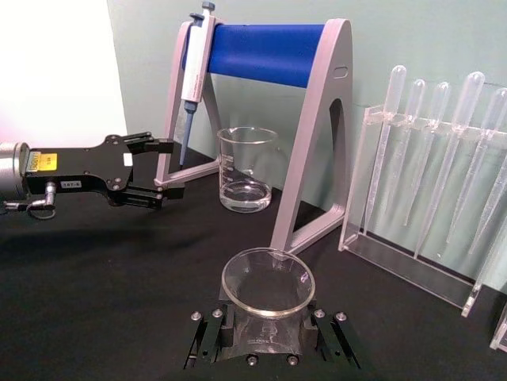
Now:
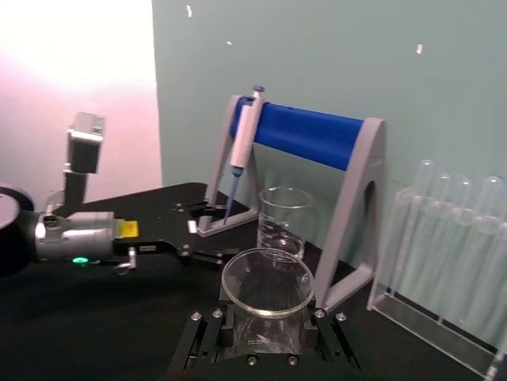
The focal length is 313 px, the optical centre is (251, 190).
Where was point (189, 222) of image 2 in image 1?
[125, 155]
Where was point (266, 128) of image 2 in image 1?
[220, 53]
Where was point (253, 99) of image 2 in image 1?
[203, 18]
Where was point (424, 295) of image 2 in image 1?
[399, 231]
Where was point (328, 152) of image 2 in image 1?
[286, 68]
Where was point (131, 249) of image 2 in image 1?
[49, 185]
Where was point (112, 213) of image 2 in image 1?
[21, 143]
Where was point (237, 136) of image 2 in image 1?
[187, 66]
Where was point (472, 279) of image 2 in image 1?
[451, 207]
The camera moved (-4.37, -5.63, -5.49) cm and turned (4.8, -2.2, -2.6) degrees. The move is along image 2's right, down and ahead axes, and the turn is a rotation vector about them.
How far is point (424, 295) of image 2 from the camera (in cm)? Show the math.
Same point in image 1: (399, 231)
Lens distortion: small
With the camera's turn undone = (399, 231) rotated by (-4.8, 2.2, 2.6) degrees = (414, 266)
Shift in y = 266 - 295 = -29 px
Pixels from centre = 266 - 190 = 76 px
Depth = (focal length * move down - pixels from centre * move ahead) / shift = (313 * (-5.63) - 76 * (-5.49)) / (-29) = (-1762.19 - (-417.24)) / (-29) = -1344.95 / (-29) = 46.4 cm
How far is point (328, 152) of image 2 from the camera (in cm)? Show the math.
Same point in image 1: (286, 68)
Lens distortion: small
With the camera's turn undone = (286, 68) rotated by (-4.8, 2.2, 2.6) degrees = (302, 99)
Shift in y = 99 - 152 = -53 px
Pixels from centre = 99 - 190 = -91 px
Depth = (focal length * move down - pixels from centre * move ahead) / shift = (313 * (-5.63) - (-91) * (-5.49)) / (-53) = (-1762.19 - 499.59) / (-53) = -2261.78 / (-53) = 42.7 cm
